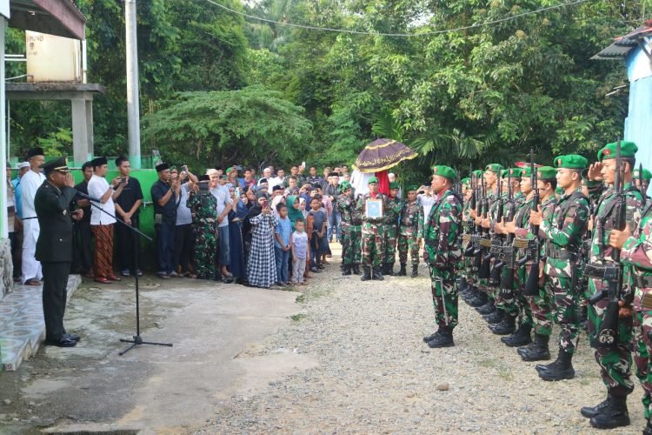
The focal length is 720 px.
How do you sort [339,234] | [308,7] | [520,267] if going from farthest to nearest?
[308,7], [339,234], [520,267]

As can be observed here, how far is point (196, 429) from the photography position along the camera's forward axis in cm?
507

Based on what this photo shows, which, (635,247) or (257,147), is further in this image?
(257,147)

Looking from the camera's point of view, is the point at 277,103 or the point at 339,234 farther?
the point at 277,103

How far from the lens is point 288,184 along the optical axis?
1684 centimetres

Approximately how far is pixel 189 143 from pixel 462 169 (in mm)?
8275

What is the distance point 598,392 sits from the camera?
5918mm

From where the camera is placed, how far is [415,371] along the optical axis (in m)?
6.68

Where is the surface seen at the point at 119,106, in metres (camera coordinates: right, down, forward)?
(-6.19, -3.32, 21.50)

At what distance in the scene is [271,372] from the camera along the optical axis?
6.56m

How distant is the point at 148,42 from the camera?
20203 mm

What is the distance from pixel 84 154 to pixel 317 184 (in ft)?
18.3

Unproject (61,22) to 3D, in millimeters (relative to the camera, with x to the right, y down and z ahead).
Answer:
(-3273, -2413, 8867)

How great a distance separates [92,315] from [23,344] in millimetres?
1906

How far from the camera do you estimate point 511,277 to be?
25.2 ft

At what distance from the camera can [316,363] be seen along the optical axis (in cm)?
696

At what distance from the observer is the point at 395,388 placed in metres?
6.10

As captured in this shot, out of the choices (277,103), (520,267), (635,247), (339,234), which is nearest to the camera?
(635,247)

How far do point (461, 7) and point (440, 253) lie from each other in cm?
1284

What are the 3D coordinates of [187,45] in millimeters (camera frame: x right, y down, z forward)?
(-4632, -5735, 23953)

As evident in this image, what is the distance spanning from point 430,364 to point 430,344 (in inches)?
27.3

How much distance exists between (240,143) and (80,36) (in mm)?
12497
